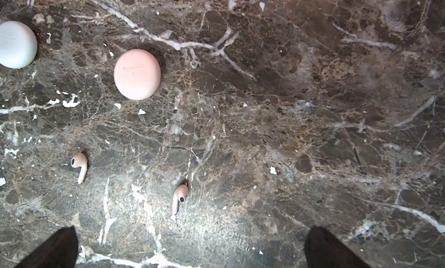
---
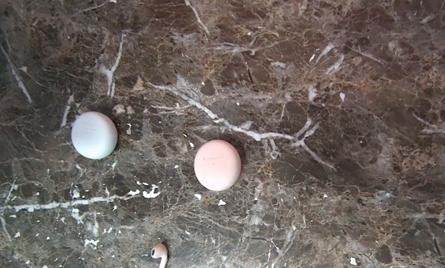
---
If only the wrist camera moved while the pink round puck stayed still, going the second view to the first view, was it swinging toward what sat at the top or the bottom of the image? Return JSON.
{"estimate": "the bottom"}
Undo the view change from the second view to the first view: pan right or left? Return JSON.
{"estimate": "left"}
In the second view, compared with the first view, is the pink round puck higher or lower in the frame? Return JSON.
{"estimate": "lower"}
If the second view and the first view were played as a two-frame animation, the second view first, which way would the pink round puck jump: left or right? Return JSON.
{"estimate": "left"}
